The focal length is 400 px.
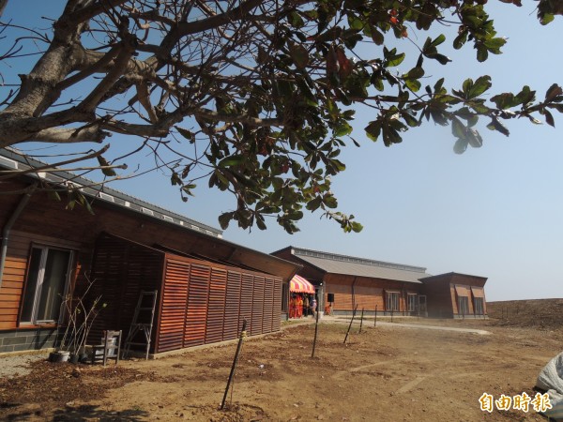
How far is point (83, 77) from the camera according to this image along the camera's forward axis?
143 inches

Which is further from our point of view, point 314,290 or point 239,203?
point 314,290

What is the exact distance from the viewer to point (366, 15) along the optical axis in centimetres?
371

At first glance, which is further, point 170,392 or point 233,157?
point 170,392

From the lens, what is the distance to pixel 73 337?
385 inches

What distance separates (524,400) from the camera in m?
7.57

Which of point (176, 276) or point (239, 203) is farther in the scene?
point (176, 276)

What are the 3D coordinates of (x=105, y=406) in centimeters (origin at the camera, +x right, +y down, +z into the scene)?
(-254, 283, 573)

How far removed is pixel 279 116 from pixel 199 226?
18574 mm

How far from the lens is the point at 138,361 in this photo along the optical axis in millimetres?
9352

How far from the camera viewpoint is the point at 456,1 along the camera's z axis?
3574 mm

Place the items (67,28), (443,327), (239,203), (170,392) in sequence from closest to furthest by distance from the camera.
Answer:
(67,28) < (239,203) < (170,392) < (443,327)

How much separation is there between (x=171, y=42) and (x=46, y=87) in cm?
132

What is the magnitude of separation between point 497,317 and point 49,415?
46.5m

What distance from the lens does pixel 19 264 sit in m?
8.67

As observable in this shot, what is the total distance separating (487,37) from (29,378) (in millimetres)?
8319

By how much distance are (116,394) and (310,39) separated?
6.05 m

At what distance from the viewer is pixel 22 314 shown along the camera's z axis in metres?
8.85

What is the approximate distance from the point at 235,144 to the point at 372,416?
4690mm

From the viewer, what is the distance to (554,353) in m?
15.6

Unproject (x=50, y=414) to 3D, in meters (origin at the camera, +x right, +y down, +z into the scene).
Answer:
(-3.06, 2.69, 5.25)

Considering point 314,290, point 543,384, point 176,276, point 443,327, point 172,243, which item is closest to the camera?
point 543,384

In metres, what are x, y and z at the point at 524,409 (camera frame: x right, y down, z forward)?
(4.49, 3.66, 7.30)
